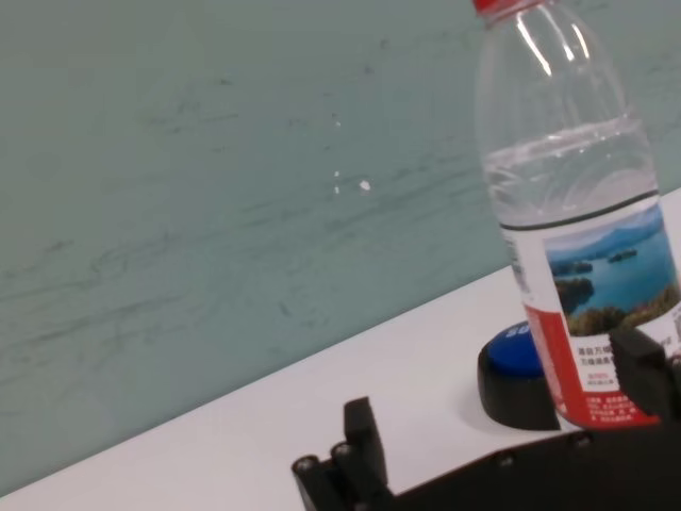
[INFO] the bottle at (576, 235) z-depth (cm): 23.7
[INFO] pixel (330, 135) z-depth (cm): 54.8
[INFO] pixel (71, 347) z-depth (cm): 49.4
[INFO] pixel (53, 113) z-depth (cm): 47.1
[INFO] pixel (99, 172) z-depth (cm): 48.7
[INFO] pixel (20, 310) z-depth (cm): 47.9
